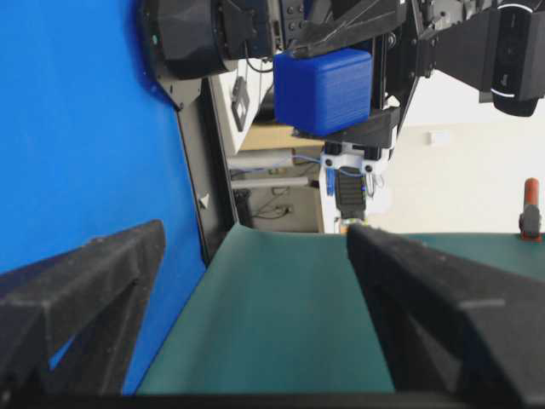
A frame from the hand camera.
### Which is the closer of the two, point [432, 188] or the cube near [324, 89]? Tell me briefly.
The cube near [324, 89] is closest.

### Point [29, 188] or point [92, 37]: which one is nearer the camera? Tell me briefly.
Point [29, 188] is in front.

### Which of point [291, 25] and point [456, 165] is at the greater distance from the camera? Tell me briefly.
Point [456, 165], I'd say.

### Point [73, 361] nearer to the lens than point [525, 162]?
yes

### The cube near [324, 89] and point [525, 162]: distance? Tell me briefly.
Around 3181 millimetres, point to point.

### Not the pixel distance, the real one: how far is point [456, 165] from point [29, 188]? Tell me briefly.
Around 3012 millimetres, point to point.

